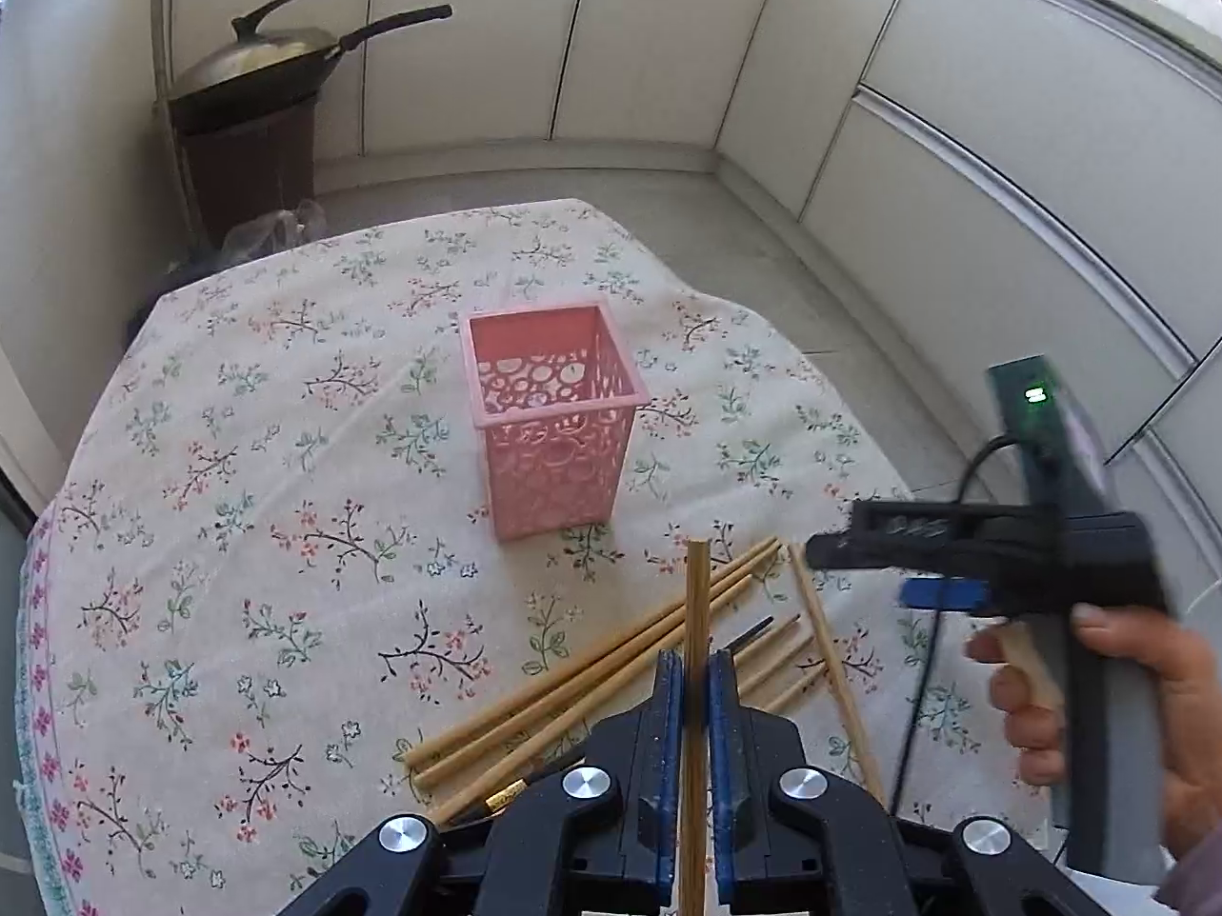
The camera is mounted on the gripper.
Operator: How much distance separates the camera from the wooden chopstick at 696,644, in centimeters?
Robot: 13.1 cm.
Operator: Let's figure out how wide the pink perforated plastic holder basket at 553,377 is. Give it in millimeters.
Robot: 73 mm.
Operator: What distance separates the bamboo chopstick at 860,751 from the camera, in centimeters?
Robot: 29.0 cm.
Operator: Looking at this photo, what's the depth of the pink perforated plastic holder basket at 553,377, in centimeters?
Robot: 29.6 cm.
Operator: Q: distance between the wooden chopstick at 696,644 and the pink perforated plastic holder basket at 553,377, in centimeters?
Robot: 21.0 cm.
